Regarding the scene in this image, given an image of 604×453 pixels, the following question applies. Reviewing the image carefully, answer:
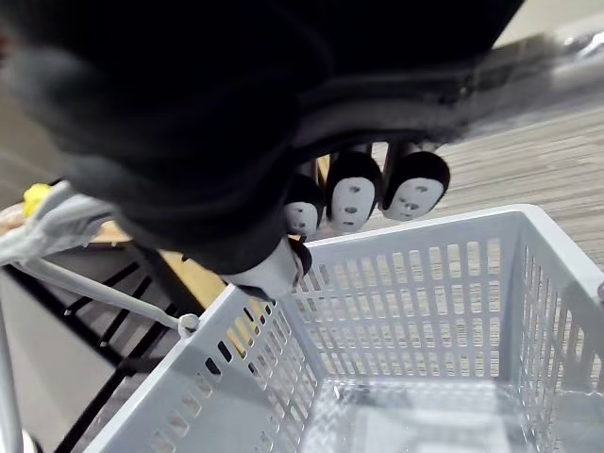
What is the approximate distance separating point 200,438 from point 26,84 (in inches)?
10.75

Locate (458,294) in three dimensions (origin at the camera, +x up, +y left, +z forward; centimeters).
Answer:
(-5.7, -16.2, 28.3)

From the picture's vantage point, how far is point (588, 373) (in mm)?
152

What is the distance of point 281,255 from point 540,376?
264 mm

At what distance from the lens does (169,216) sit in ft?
0.207

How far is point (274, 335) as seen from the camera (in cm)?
34.2

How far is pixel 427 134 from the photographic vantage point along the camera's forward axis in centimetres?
7.2

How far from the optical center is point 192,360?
0.241 metres

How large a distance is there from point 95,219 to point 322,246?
0.709 ft

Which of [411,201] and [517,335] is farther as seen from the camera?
[517,335]

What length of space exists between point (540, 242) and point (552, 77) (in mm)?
189

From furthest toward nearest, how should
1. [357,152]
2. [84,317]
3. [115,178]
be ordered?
[84,317]
[357,152]
[115,178]

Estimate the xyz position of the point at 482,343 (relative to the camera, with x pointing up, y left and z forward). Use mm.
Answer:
(-114, -200, 303)

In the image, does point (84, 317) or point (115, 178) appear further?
point (84, 317)

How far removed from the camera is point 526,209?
9.19 inches

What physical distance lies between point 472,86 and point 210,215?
0.209ft

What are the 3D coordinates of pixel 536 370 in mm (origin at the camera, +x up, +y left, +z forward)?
(-110, -200, 233)

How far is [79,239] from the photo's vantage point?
0.107 metres

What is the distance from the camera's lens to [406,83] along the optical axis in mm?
64

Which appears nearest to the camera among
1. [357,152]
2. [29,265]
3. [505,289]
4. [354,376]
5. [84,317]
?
[357,152]

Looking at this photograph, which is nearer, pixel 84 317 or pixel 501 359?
pixel 501 359

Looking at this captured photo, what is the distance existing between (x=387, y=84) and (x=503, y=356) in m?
0.344

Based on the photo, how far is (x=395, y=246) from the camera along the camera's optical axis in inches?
10.78
